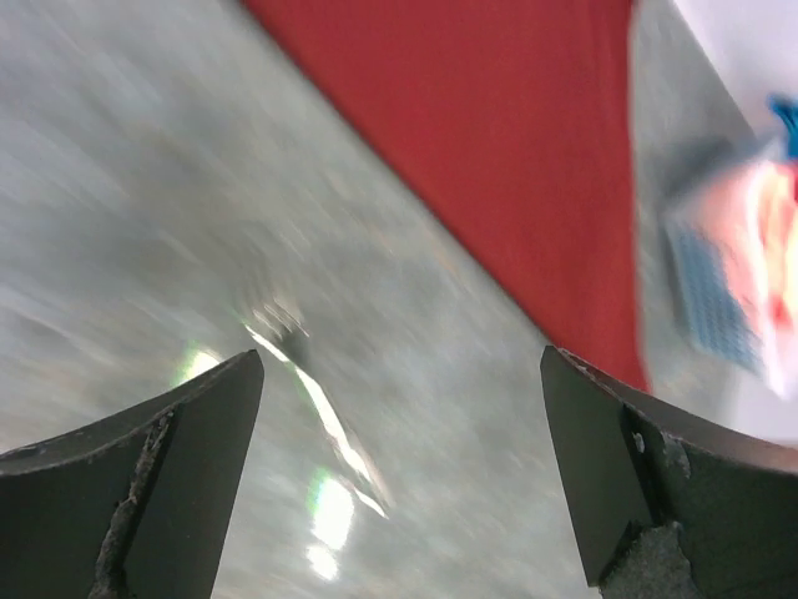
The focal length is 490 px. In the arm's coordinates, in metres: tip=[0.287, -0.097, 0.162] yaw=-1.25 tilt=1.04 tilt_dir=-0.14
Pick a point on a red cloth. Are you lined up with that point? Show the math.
Red cloth: pixel (491, 100)
Spot straight below the gripper: (237, 335)
Error right in the picture ≈ 0.195 m
Error up in the picture ≈ 0.174 m
Picture right, in the arm's axes = (cos(yaw), sin(yaw)) = (cos(-1.25), sin(-1.25)) = (0.315, -0.949)
Picture up, in the arm's axes = (-sin(yaw), cos(yaw)) = (0.949, 0.315)
Move = error right × picture right + error up × picture up = 0.195 × (0.315, -0.949) + 0.174 × (0.949, 0.315) = (0.227, -0.130) m
Target = tip + move = (0.287, -0.097) + (0.227, -0.130) = (0.514, -0.227) m
Distance to move = √(0.227² + (-0.130)²) = 0.262 m
Lined up (within 0.02 m)? 0.262 ≥ 0.02, so no
